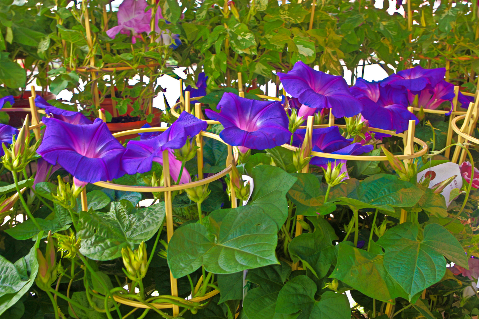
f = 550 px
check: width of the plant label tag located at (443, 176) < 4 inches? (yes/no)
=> yes
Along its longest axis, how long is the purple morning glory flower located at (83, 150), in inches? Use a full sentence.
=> In real life, the purple morning glory flower located at (83, 150) is about 4 inches long.
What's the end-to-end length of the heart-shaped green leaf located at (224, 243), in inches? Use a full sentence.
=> Taking its longest dimension, the heart-shaped green leaf located at (224, 243) measures about 5 inches.
